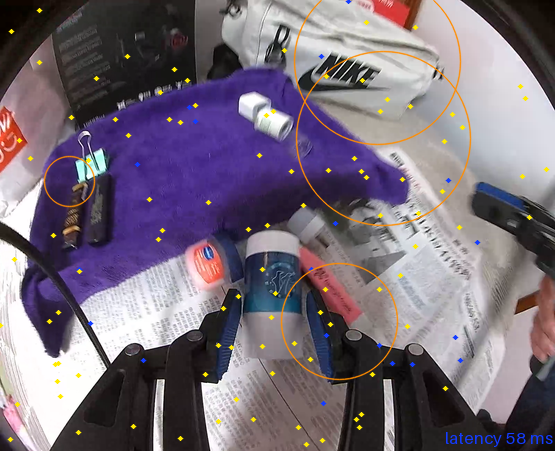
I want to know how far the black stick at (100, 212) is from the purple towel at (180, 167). roughly 3.5 inches
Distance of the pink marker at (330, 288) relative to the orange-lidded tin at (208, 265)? roughly 3.3 inches
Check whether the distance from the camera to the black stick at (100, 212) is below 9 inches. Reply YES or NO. YES
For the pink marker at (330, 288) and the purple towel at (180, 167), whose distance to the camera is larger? the purple towel
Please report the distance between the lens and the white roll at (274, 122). roughly 7.6 inches
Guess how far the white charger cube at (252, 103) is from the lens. roughly 8.1 inches
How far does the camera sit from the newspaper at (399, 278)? roughly 6.4 inches
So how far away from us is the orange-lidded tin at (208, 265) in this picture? roughly 5.1 inches
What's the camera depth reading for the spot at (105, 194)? roughly 5.9 inches
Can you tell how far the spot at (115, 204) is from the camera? roughly 6.2 inches
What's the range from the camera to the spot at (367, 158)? roughly 6.7 inches
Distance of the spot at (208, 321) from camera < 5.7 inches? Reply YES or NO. YES
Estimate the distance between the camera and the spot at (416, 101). roughly 16.4 inches
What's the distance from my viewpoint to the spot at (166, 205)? roughly 6.4 inches
